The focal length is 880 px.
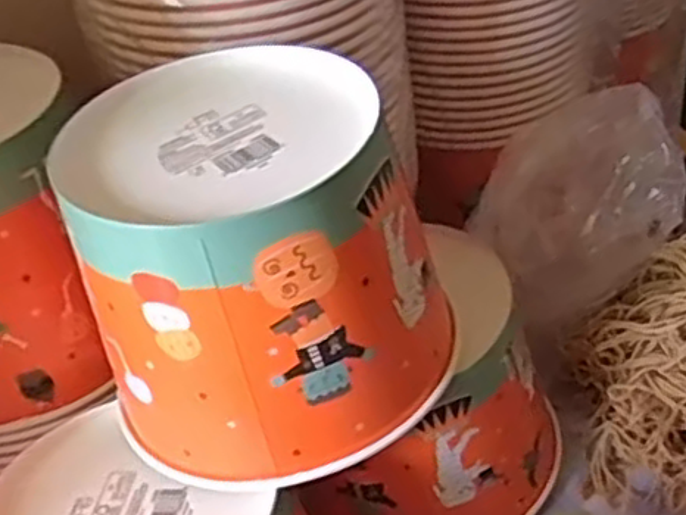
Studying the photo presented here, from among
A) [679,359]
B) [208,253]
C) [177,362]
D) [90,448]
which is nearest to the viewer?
[208,253]

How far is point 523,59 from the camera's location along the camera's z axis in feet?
1.855

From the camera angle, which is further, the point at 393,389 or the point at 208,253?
the point at 393,389

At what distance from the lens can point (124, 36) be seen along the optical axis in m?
0.452

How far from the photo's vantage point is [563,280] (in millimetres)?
545

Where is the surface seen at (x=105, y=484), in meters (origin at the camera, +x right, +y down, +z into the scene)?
(-0.106, 0.105, 0.429)

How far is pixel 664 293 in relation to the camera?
21.42 inches

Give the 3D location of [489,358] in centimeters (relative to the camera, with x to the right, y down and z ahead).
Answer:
(7.4, 5.1, 43.5)

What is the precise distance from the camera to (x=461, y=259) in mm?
483

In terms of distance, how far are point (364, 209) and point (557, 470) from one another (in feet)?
0.875

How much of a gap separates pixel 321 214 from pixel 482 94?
0.275 m

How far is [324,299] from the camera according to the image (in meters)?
0.351

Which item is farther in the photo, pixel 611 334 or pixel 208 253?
pixel 611 334

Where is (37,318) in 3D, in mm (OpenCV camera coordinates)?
(-140, 29, 447)

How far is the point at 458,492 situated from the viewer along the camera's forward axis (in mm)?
470

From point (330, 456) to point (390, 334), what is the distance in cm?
6.2

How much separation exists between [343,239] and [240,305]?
46mm

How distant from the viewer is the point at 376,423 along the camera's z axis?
15.55 inches

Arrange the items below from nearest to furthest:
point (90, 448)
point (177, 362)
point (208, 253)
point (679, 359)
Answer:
point (208, 253) → point (177, 362) → point (90, 448) → point (679, 359)

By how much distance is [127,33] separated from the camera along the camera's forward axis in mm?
451

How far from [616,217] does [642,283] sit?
8.4cm

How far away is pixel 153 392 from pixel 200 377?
3.0 centimetres
